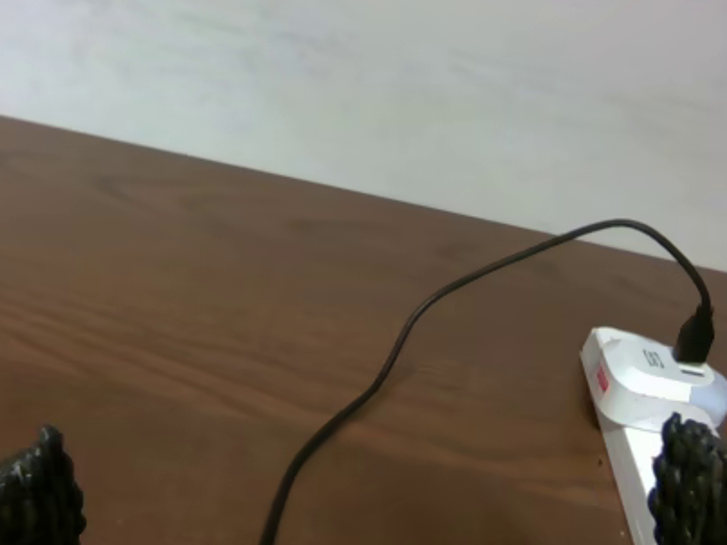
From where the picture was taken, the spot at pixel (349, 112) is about fifty-nine centimetres away.
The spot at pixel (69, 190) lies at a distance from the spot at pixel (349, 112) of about twenty-eight centimetres.
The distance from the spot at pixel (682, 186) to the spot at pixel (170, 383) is fifty-one centimetres.
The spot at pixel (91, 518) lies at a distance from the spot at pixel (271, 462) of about nine centimetres.
